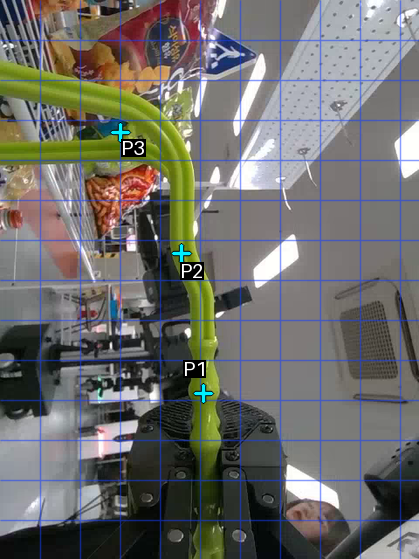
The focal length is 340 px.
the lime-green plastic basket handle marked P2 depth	13.8 centimetres
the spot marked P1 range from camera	12.8 centimetres
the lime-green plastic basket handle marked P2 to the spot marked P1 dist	5.5 centimetres
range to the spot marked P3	56.3 centimetres
